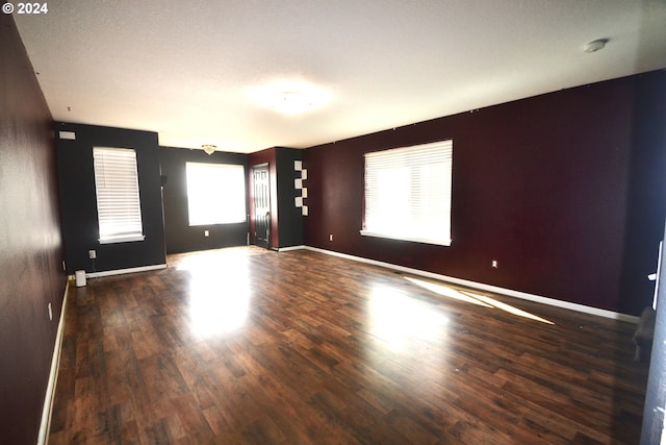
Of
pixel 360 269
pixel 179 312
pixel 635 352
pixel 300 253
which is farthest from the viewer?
pixel 300 253

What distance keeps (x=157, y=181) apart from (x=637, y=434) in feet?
21.2

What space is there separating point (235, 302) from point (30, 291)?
2.07m

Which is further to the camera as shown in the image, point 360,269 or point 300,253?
point 300,253

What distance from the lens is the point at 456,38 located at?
223cm

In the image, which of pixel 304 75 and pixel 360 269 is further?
pixel 360 269

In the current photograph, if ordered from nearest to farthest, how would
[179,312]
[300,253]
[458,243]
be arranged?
[179,312], [458,243], [300,253]

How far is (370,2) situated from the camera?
1826 millimetres

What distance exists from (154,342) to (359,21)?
10.5 ft

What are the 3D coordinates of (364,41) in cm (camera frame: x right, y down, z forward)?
(25, -140, 226)

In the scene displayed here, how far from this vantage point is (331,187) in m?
6.66

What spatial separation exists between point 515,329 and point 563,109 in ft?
8.28

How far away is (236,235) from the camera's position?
8.03 m

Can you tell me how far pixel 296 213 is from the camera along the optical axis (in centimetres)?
749

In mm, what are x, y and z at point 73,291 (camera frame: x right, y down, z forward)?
(-3812, 1008, 4293)

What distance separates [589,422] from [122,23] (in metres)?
3.94

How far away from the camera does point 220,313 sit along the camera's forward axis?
3398 millimetres

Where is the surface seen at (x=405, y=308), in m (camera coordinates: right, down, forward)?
(0.86, 1.03, 3.49)

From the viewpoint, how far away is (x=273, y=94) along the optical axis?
3.34 metres

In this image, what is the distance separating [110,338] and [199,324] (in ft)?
2.57

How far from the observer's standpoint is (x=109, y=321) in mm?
3209

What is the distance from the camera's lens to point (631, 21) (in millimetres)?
2041

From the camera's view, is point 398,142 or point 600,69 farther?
point 398,142
